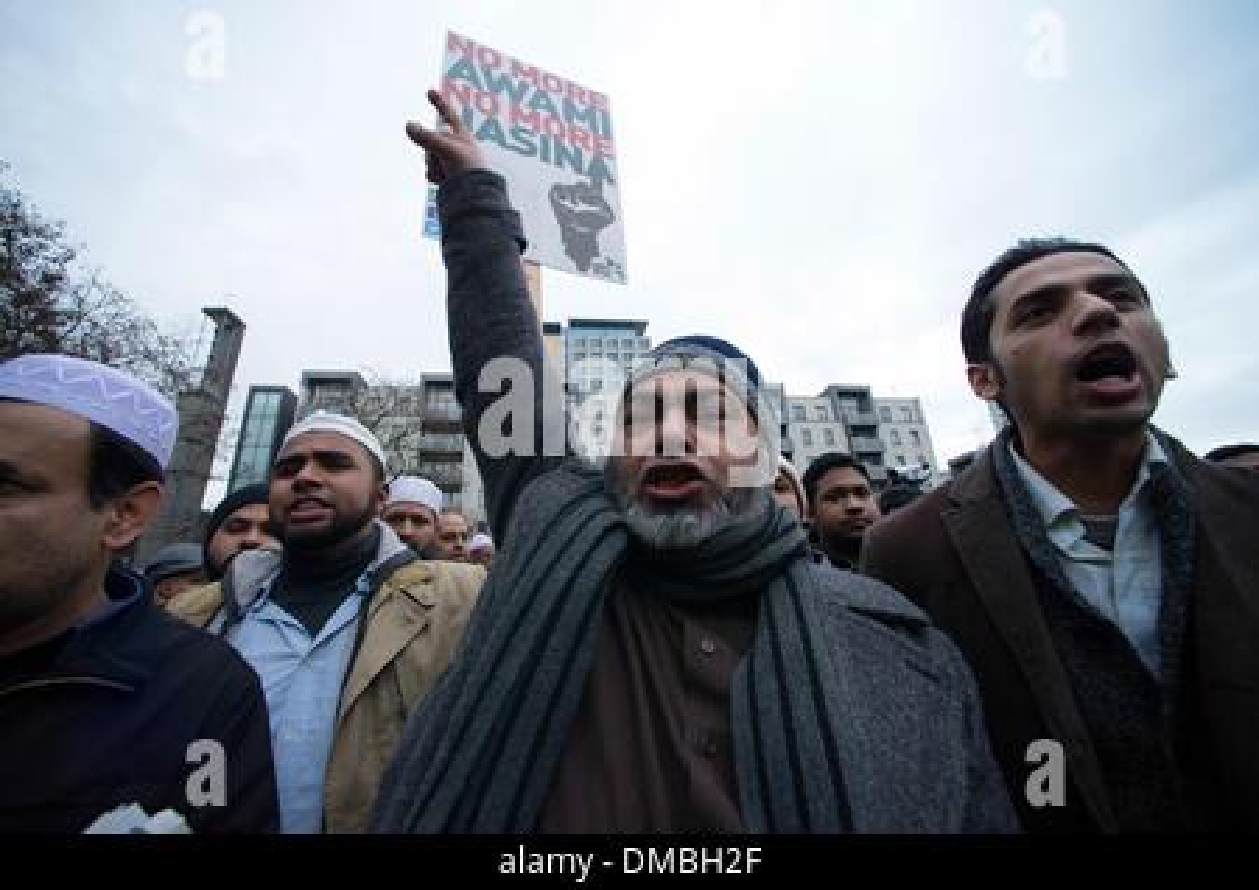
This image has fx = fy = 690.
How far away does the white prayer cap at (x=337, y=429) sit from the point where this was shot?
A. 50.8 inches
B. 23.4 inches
A
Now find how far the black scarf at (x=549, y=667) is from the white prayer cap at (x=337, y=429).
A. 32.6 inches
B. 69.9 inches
A
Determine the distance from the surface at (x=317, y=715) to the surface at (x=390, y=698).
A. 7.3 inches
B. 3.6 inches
B
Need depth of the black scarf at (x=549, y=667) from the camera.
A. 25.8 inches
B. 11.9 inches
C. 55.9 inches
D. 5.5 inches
A
